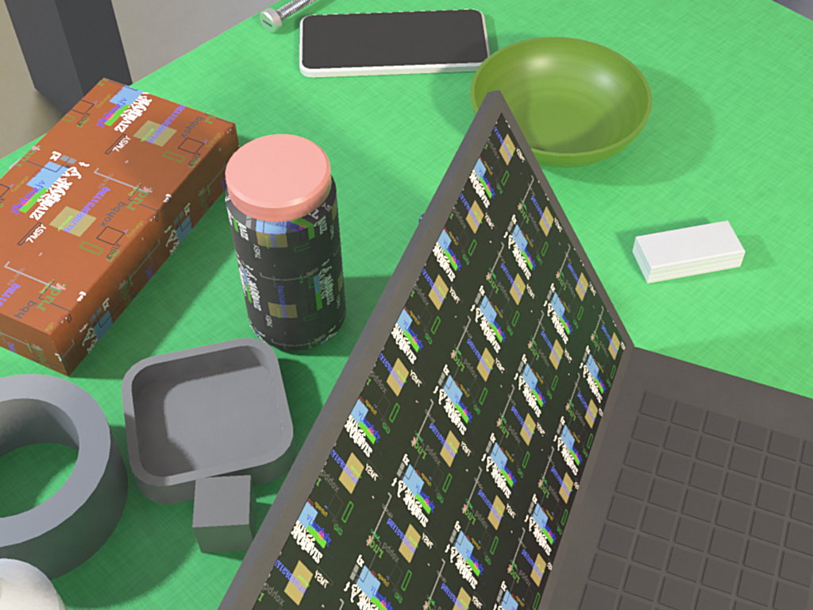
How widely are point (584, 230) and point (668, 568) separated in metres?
0.261

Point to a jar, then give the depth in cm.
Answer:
(287,240), 61.5 cm

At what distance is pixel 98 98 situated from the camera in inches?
31.07

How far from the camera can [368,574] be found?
0.460 m

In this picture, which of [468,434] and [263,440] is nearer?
[468,434]

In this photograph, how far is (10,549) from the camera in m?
0.570

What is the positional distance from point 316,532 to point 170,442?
245 mm

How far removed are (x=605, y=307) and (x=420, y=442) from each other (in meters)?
0.207

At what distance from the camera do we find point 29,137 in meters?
2.142

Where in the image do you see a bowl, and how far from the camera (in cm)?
(568, 98), 84.8 cm

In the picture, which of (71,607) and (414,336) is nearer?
(414,336)

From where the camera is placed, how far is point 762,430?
2.123 feet

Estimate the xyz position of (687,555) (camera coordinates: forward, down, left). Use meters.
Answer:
(0.597, 0.137, -0.154)

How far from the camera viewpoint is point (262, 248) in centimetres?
62.2

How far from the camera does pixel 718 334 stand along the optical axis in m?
0.708

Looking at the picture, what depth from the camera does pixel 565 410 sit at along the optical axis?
61.0cm

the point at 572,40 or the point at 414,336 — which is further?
the point at 572,40

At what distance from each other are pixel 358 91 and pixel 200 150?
16.1 cm

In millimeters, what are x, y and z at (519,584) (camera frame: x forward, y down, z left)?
(558, 142, -58)
